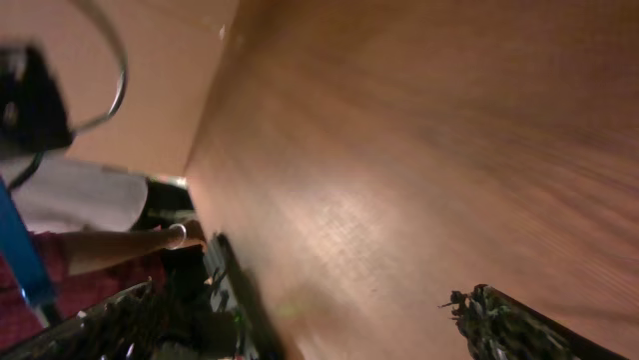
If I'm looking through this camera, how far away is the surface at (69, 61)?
It's roughly 67.2 cm from the lens.
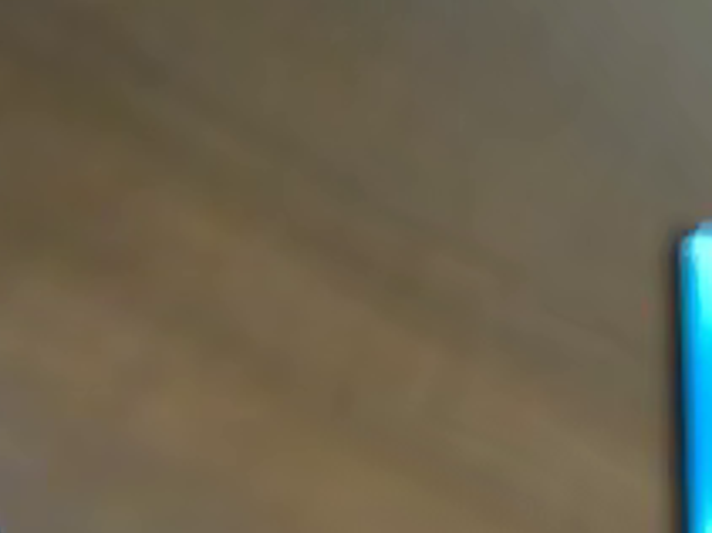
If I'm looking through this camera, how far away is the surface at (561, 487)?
It's roughly 34.5 cm from the lens.
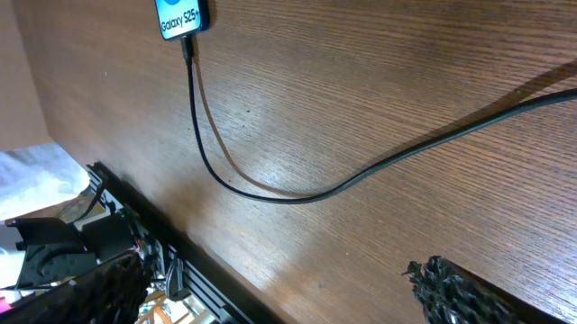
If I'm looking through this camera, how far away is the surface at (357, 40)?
It's roughly 18.0 cm from the lens.
